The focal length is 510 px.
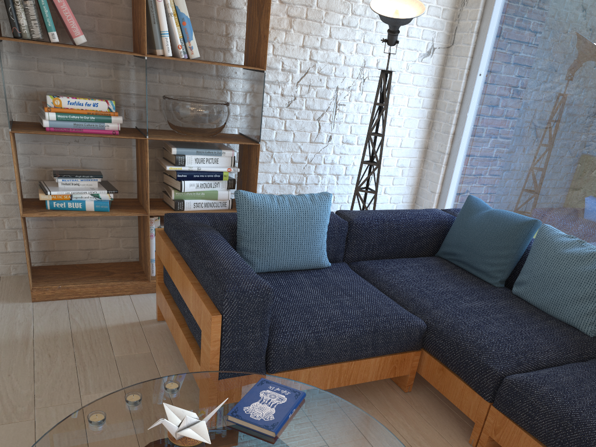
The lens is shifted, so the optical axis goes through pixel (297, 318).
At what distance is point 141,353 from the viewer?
2.55 metres

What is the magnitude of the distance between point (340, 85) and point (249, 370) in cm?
242

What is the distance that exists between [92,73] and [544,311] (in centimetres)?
276

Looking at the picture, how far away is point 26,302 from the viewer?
289 cm

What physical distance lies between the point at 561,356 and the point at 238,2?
2664mm

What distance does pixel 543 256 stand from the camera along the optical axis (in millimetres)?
2524

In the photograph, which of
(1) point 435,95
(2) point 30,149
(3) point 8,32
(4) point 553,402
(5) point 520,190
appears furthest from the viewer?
(1) point 435,95

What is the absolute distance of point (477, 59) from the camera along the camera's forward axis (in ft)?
11.6

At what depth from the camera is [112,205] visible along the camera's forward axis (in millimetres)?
3020

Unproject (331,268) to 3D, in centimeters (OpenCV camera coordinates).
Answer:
(18, -27, 274)

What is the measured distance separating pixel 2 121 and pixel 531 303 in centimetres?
300

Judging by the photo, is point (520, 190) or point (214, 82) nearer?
point (214, 82)

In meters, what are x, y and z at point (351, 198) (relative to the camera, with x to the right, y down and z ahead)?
(0.42, -0.93, 3.97)

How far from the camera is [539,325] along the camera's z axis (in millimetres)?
2355

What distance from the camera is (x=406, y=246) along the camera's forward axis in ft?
10.1

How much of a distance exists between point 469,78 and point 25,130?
9.56ft

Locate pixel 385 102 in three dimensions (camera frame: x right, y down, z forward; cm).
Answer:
(56, -140, 329)

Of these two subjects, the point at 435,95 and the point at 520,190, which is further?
the point at 435,95

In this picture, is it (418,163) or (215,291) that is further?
(418,163)

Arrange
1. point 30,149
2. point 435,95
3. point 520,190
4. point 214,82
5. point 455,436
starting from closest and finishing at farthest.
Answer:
point 455,436, point 30,149, point 214,82, point 520,190, point 435,95

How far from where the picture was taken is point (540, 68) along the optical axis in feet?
10.4

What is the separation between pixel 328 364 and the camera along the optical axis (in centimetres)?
220

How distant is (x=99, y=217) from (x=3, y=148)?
0.63 meters
